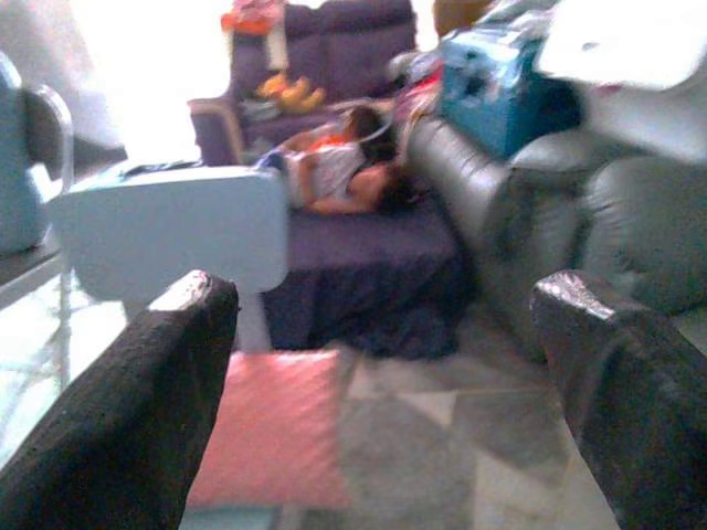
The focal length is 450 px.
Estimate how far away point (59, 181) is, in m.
1.025
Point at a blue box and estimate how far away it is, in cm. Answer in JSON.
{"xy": [494, 98], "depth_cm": 101.4}
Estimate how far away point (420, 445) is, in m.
0.905
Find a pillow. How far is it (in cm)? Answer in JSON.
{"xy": [271, 455], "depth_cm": 55.9}
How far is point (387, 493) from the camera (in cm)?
83.7
